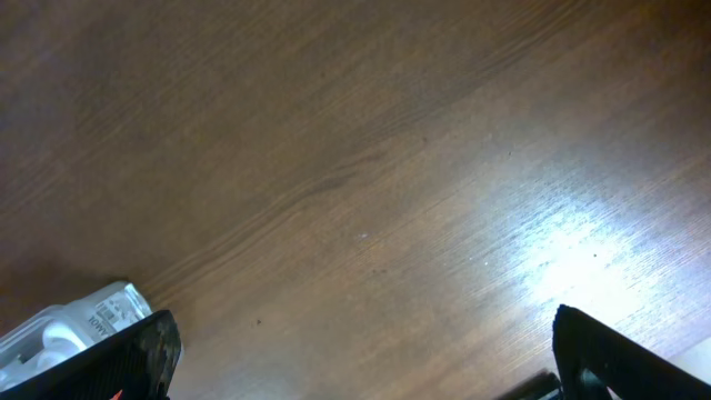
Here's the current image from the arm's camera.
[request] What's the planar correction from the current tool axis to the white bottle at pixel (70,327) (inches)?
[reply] left 9.5 inches, down 6.1 inches
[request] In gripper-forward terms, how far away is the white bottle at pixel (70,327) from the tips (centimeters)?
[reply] 15.7 centimeters
